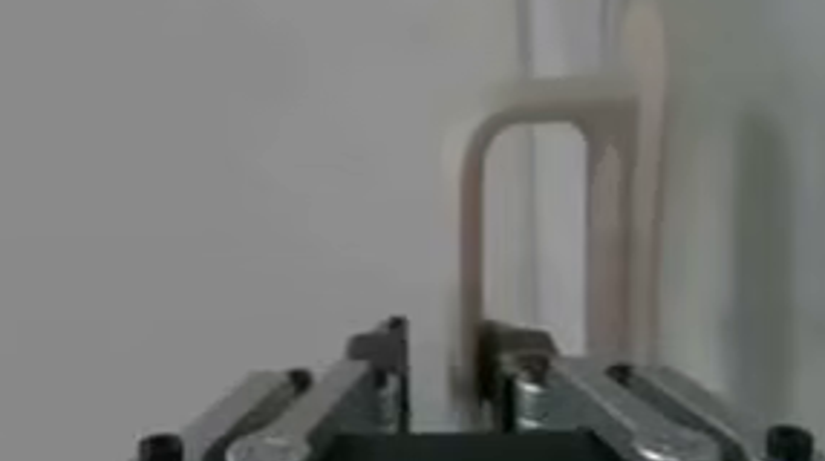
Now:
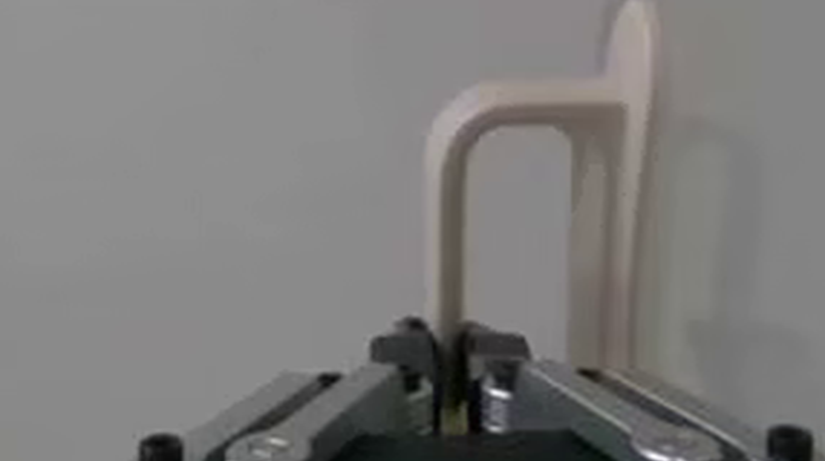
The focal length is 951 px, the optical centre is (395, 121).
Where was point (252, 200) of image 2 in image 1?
out of view
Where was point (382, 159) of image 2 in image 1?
out of view
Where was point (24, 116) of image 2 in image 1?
out of view
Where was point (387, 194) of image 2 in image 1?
out of view
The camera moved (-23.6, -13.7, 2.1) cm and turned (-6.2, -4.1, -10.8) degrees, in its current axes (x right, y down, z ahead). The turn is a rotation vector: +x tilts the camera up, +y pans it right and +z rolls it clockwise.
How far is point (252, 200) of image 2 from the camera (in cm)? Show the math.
Same point in image 1: out of view, so can't triangulate
Depth by eye ≈ 58.7 cm
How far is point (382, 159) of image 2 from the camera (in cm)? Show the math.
Same point in image 1: out of view, so can't triangulate
Depth by eye ≈ 57.2 cm
